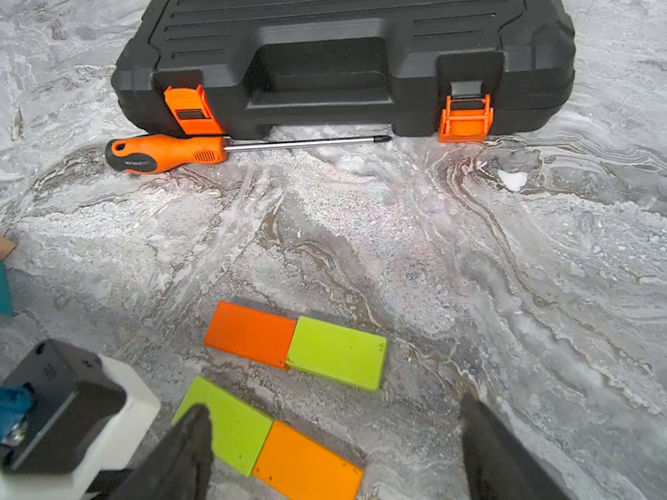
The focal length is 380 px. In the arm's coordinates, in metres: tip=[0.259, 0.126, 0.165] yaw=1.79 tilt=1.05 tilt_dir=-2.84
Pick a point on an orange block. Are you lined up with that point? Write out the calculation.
Orange block: pixel (297, 467)
Spot straight below the gripper: (379, 455)
Offset right in the picture ≈ -0.045 m
Offset up in the picture ≈ -0.006 m
Picture right, in the arm's axes = (cos(yaw), sin(yaw)) = (cos(1.79), sin(1.79)) = (-0.217, 0.976)
Picture up, in the arm's axes = (-sin(yaw), cos(yaw)) = (-0.976, -0.217)
Move = offset right × picture right + offset up × picture up = -0.045 × (-0.217, 0.976) + (-0.006) × (-0.976, -0.217) = (0.016, -0.043) m
New position = tip + move = (0.259, 0.126) + (0.016, -0.043) = (0.275, 0.083) m
Length of the move = √(0.016² + (-0.043)²) = 0.046 m
Lined up (within 0.02 m)? 0.046 ≥ 0.02, so no
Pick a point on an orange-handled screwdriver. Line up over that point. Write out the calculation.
Orange-handled screwdriver: pixel (146, 155)
Spot straight below the gripper: (379, 455)
Offset right in the picture ≈ -0.191 m
Offset up in the picture ≈ 0.209 m
Picture right, in the arm's axes = (cos(yaw), sin(yaw)) = (cos(1.79), sin(1.79)) = (-0.217, 0.976)
Picture up, in the arm's axes = (-sin(yaw), cos(yaw)) = (-0.976, -0.217)
Move = offset right × picture right + offset up × picture up = -0.191 × (-0.217, 0.976) + 0.209 × (-0.976, -0.217) = (-0.163, -0.232) m
New position = tip + move = (0.259, 0.126) + (-0.163, -0.232) = (0.096, -0.106) m
Length of the move = √((-0.163)² + (-0.232)²) = 0.284 m
Already lined up (within 0.02 m)? 0.284 ≥ 0.02, so no
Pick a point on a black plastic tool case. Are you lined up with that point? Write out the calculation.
Black plastic tool case: pixel (339, 43)
Spot straight below the gripper: (379, 455)
Offset right in the picture ≈ -0.015 m
Offset up in the picture ≈ 0.261 m
Picture right, in the arm's axes = (cos(yaw), sin(yaw)) = (cos(1.79), sin(1.79)) = (-0.217, 0.976)
Picture up, in the arm's axes = (-sin(yaw), cos(yaw)) = (-0.976, -0.217)
Move = offset right × picture right + offset up × picture up = -0.015 × (-0.217, 0.976) + 0.261 × (-0.976, -0.217) = (-0.251, -0.071) m
New position = tip + move = (0.259, 0.126) + (-0.251, -0.071) = (0.008, 0.055) m
Length of the move = √((-0.251)² + (-0.071)²) = 0.261 m
Lined up (within 0.02 m)? 0.261 ≥ 0.02, so no
